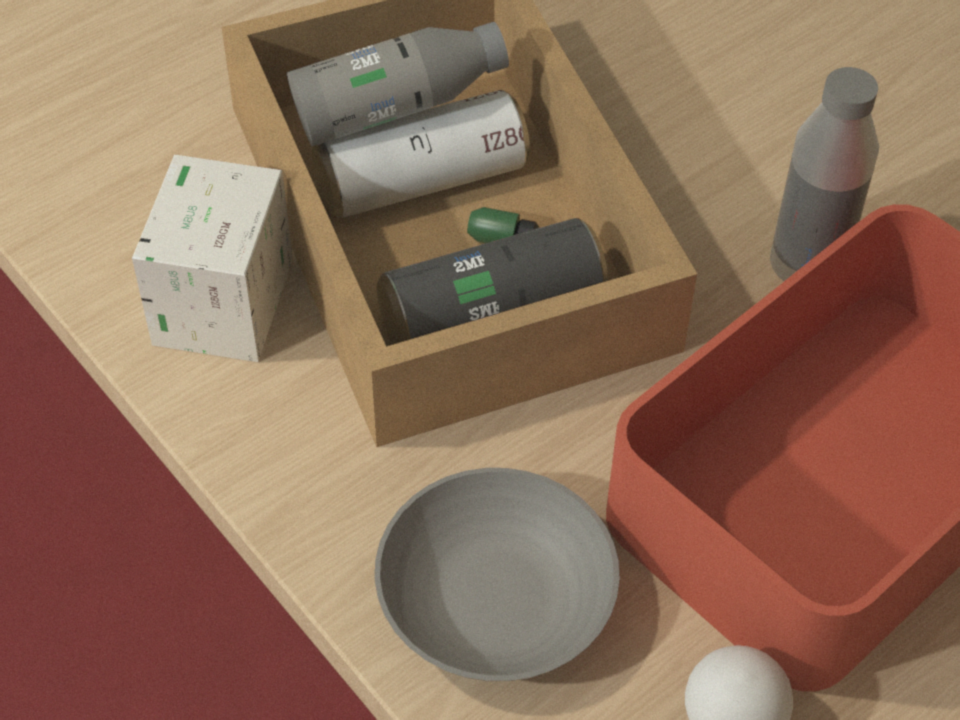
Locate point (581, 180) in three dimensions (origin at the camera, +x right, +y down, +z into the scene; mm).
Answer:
(65, -116, 1116)

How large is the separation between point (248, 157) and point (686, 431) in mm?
361

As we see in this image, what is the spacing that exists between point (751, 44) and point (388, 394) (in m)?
0.427

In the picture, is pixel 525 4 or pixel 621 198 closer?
pixel 621 198

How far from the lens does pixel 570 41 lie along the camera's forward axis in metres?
1.233

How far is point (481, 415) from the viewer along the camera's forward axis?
103.5 cm

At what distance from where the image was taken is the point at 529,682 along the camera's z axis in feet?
3.049

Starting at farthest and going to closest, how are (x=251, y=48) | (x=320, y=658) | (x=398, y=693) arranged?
(x=320, y=658), (x=251, y=48), (x=398, y=693)

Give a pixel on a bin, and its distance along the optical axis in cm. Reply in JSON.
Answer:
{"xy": [809, 453], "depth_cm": 101.7}

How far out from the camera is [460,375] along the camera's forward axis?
3.266ft

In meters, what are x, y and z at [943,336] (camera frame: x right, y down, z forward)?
(0.287, -0.015, 1.071)

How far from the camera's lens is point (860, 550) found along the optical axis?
0.978m

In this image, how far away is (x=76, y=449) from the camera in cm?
201.4

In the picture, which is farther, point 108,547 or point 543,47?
point 108,547

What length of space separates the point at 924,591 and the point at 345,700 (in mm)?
987

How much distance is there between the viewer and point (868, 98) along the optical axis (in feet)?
3.221

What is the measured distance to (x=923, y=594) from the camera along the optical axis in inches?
37.38

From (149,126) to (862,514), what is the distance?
54.1cm
